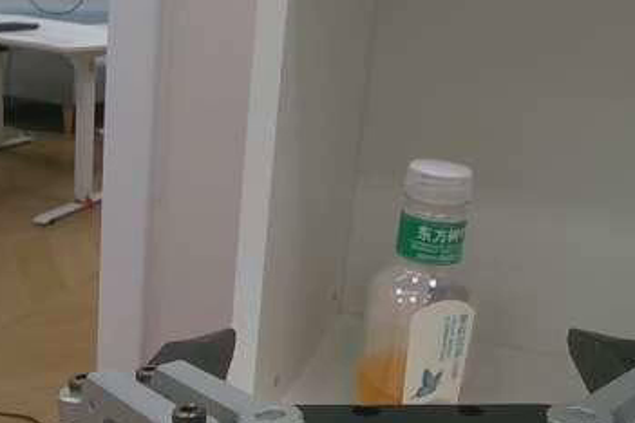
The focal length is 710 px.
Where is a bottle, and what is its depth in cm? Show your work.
Pixel: (422, 315)
Edges: (374, 278), (467, 292)
Size in the image = √((467 − 374)² + (292 − 278)²) = 94 px
Actual size ≈ 5.8 cm
Depth = focal length × actual size / size in the image = 710 × 5.8 / 94 = 43.8 cm
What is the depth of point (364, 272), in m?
0.679
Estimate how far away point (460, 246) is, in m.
0.436
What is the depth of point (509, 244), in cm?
64.4
